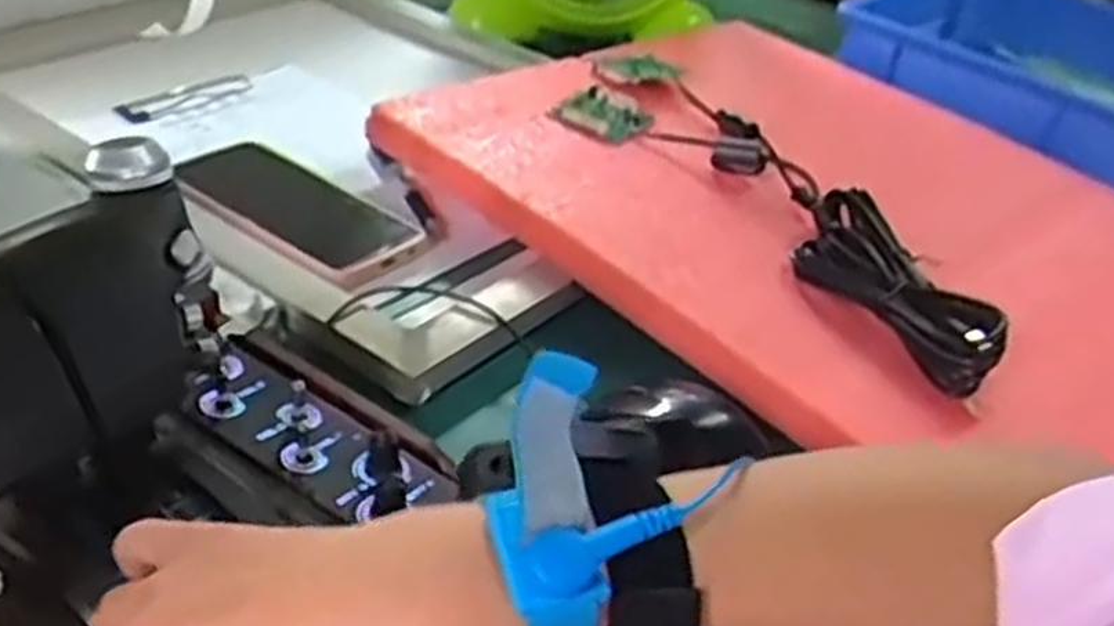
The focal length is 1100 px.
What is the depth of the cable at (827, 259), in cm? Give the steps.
Edges: (592, 71), (1002, 358)
Actual size ~ 31.9 cm
Size in pixels = sqrt((1002 - 592)**2 + (358 - 71)**2) = 500 px
Depth = focal length * actual size / size in pixels = 1100 * 31.9 / 500 = 70.2 cm
